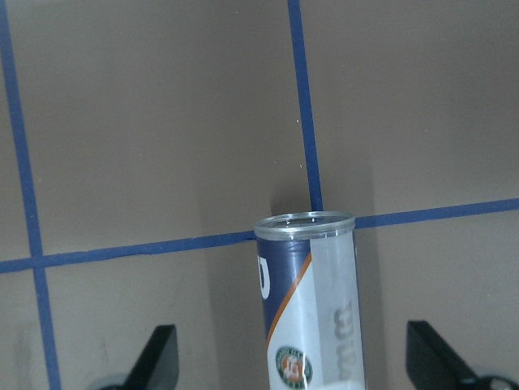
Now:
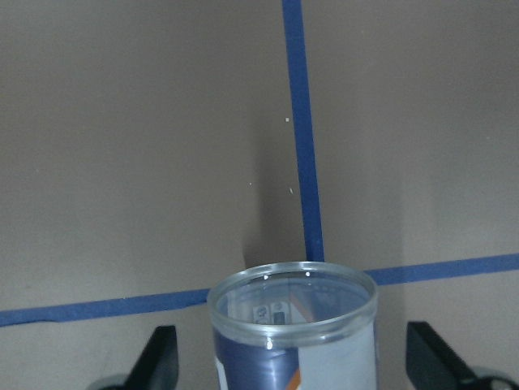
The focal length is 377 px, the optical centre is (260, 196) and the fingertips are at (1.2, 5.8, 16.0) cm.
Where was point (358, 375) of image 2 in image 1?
[344, 257]
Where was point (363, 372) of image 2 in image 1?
[347, 257]
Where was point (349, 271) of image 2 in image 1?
[339, 214]
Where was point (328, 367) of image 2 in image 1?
[326, 251]
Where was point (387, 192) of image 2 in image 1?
[362, 167]
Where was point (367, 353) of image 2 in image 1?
[349, 248]
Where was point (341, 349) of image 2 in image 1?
[334, 242]
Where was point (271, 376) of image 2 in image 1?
[294, 256]
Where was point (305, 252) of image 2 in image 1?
[310, 206]
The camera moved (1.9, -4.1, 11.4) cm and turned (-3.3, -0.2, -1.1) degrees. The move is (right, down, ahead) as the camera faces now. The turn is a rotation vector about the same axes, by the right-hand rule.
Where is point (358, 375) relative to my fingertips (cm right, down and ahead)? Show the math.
Same point in image 1: (344, 257)
Lens distortion: small
Without the rotation = (344, 257) rotated by (3.3, 0.2, 1.1) degrees = (344, 237)
Parallax in y = 237 - 375 = -138 px
Pixels from centre = 237 - 196 = 41 px
Depth = (focal length · move down - pixels from centre · move ahead) / parallax = (377 · (-4.1) - 41 · 11.4) / (-138) = (-1545.7 - 467.4) / (-138) = -2013.1 / (-138) = 14.6 cm
Right of the camera = (x - centre x) · depth / focal length = (358 - 260) · 14.6 / 377 = 3.8 cm
Down from the camera = (y - centre y) · depth / focal length = (375 - 196) · 14.6 / 377 = 6.9 cm
Offset = (right, down, depth) - fingertips = (3.8, 6.9, 14.6) - (1.2, 5.8, 16.0) = (2.6, 1.1, -1.4) cm
Would closing now pinch that exact spot? maybe
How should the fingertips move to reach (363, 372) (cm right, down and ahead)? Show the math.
Same point in image 1: (347, 257)
Lens distortion: small
Without the rotation = (347, 257) rotated by (3.3, 0.2, 1.1) degrees = (347, 237)
Parallax in y = 237 - 372 = -135 px
Pixels from centre = 237 - 196 = 41 px
Depth = (focal length · move down - pixels from centre · move ahead) / parallax = (377 · (-4.1) - 41 · 11.4) / (-135) = (-1545.7 - 467.4) / (-135) = -2013.1 / (-135) = 14.9 cm
Right of the camera = (x - centre x) · depth / focal length = (363 - 260) · 14.9 / 377 = 4.1 cm
Down from the camera = (y - centre y) · depth / focal length = (372 - 196) · 14.9 / 377 = 7.0 cm
Offset = (right, down, depth) - fingertips = (4.1, 7.0, 14.9) - (1.2, 5.8, 16.0) = (2.9, 1.2, -1.1) cm
Would closing now pinch that exact spot? maybe
